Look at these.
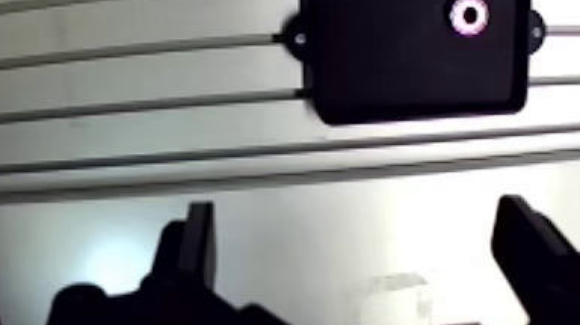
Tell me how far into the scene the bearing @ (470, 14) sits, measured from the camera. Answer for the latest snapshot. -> ~19.0 inches.
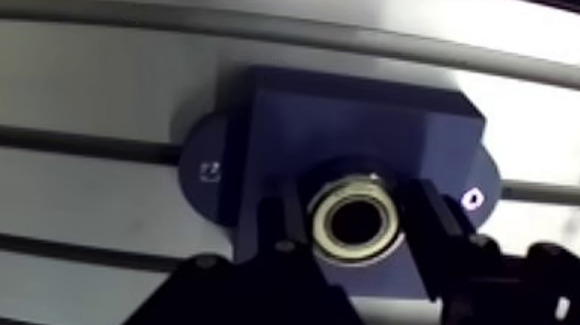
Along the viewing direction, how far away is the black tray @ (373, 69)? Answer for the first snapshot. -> ~19.4 inches.
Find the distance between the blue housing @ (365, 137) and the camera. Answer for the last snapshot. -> ~7.0 inches.
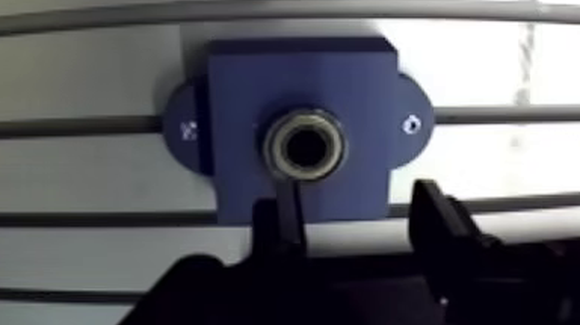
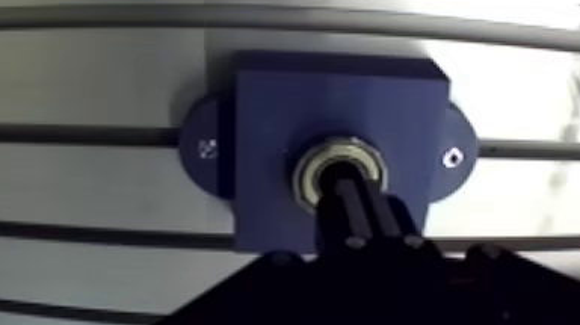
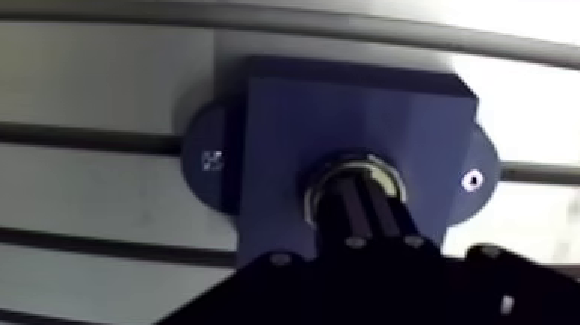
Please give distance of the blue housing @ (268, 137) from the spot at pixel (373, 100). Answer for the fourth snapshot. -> ~1.5 inches.
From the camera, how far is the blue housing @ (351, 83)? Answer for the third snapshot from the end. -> ~8.9 inches.
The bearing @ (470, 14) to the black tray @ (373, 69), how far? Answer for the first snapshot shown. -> ~4.0 inches.
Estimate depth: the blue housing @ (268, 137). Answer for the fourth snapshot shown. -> ~8.0 inches.
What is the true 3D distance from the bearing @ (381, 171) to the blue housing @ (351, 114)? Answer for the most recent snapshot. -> ~0.8 inches.
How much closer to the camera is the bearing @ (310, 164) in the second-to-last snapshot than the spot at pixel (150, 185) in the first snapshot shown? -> 12.5 inches.
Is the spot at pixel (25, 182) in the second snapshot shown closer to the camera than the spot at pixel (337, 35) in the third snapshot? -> Yep.
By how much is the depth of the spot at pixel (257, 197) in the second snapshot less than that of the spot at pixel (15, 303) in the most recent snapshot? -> 2.4 inches.
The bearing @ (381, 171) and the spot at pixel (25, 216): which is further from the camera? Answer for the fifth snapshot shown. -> The spot at pixel (25, 216).
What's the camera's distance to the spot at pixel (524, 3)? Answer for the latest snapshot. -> ~7.5 inches.
